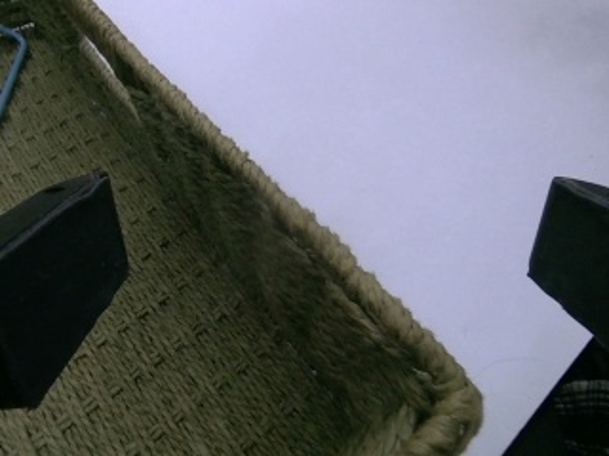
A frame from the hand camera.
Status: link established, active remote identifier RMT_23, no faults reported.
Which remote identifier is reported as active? The active remote identifier is RMT_23.
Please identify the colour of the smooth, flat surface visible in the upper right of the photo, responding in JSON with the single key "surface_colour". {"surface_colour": "white"}
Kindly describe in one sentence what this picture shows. The picture shows a close view of a brownish woven basket with a rope-like rim on a white surface, with two dark gripper fingers at the sides and part of a thin blue object at the upper left.
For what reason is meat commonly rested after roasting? Meat is rested so that it retains more of its juices when it is carved.
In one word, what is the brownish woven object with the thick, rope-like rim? Basket
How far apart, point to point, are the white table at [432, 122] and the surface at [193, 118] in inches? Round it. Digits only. 9
